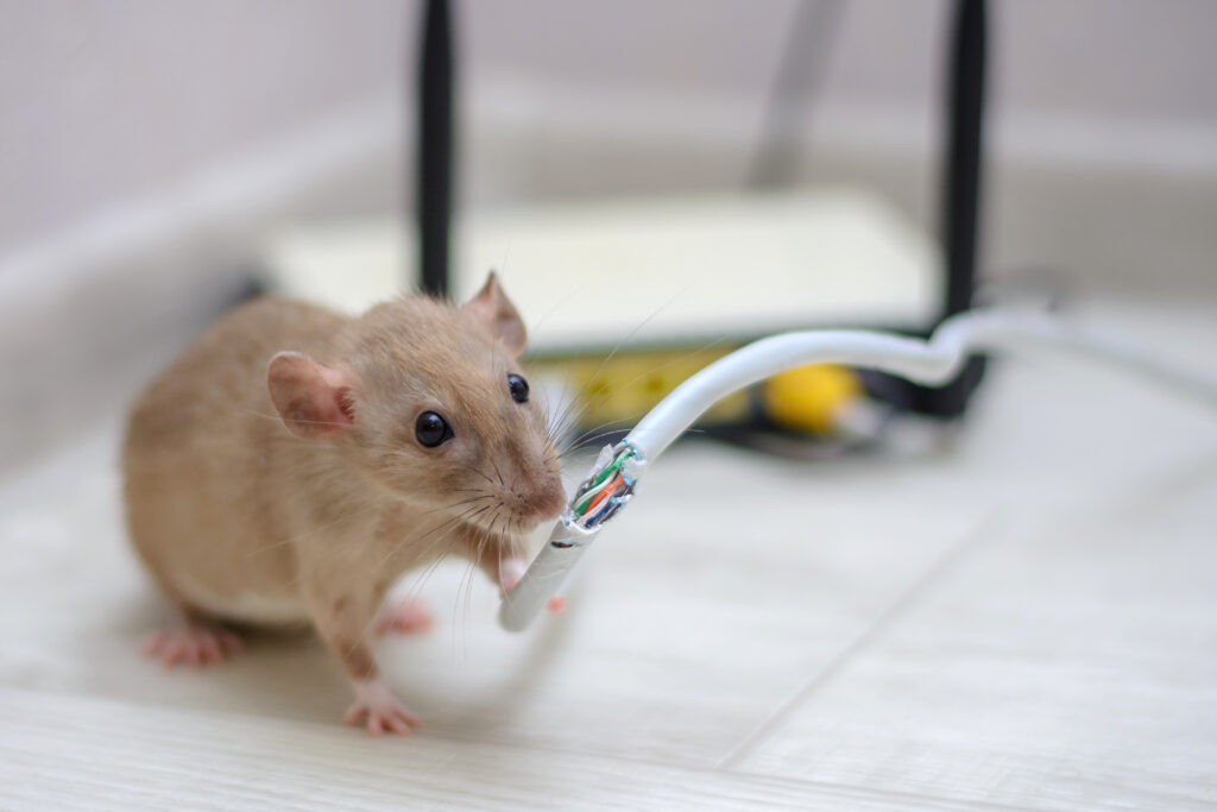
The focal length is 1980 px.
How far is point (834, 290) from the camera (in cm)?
47.2
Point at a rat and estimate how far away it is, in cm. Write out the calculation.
Pixel: (335, 472)
Edge pixels: (145, 564), (524, 385)
Apparent span = sqrt((524 - 145)^2 + (564 - 385)^2) = 419 px
True span ≈ 7.0 cm
Depth = focal length * true span / apparent span = 1980 * 7.0 / 419 = 33.1 cm
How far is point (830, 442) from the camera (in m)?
0.45
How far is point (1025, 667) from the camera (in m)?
0.35
